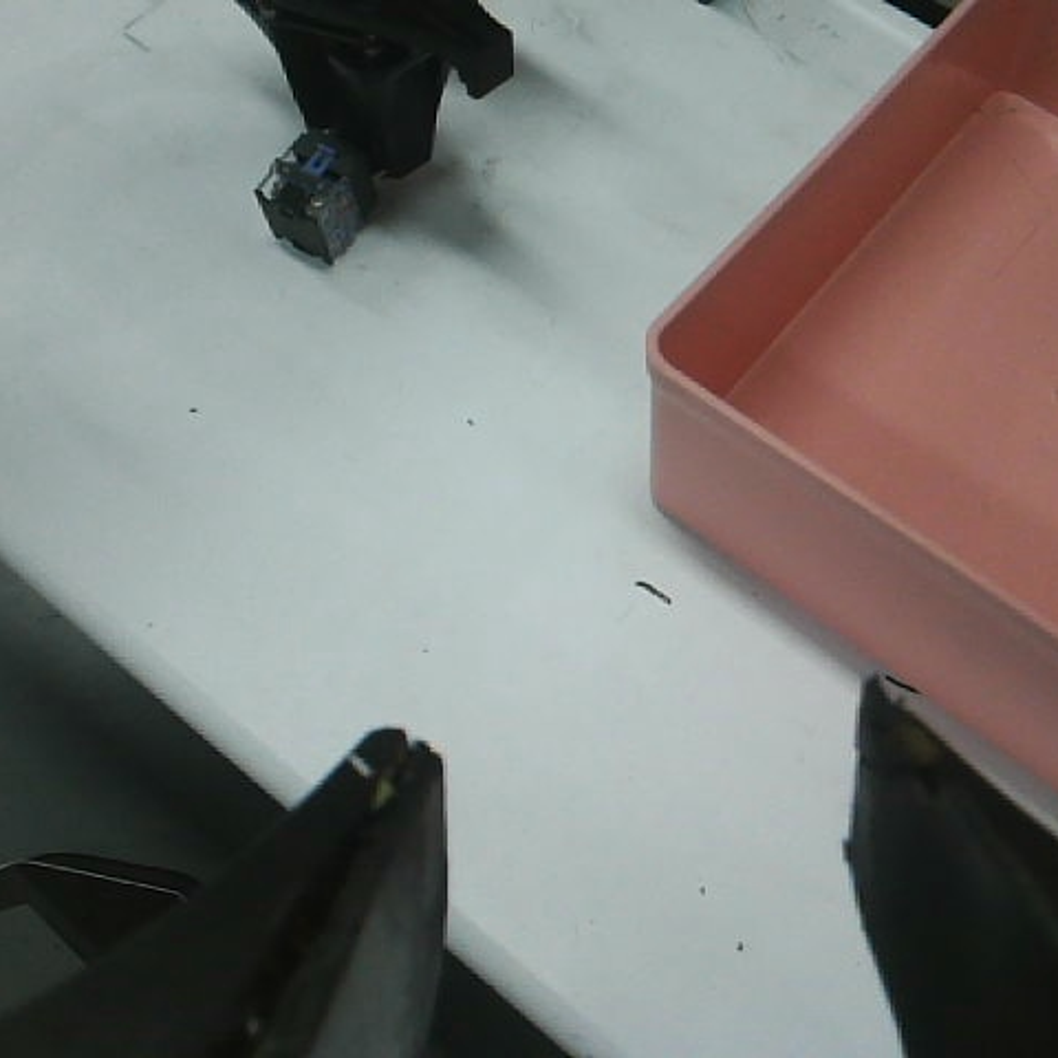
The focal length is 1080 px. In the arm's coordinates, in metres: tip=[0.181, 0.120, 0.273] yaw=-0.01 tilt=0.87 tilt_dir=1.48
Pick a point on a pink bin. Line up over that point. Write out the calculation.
Pink bin: pixel (997, 395)
Where the gripper would land: (567, 1007)
Offset right in the picture ≈ 0.177 m
Offset up in the picture ≈ 0.231 m
Picture right, in the arm's axes = (cos(yaw), sin(yaw)) = (cos(-0.01), sin(-0.01)) = (1.000, -0.010)
Picture up, in the arm's axes = (-sin(yaw), cos(yaw)) = (0.010, 1.000)
Move = offset right × picture right + offset up × picture up = 0.177 × (1.000, -0.010) + 0.231 × (0.010, 1.000) = (0.179, 0.229) m
Target = tip + move = (0.181, 0.120) + (0.179, 0.229) = (0.360, 0.349) m
Distance to move = √(0.179² + 0.229²) = 0.291 m
Lined up before the move (within 0.02 m)? 0.291 ≥ 0.02, so no
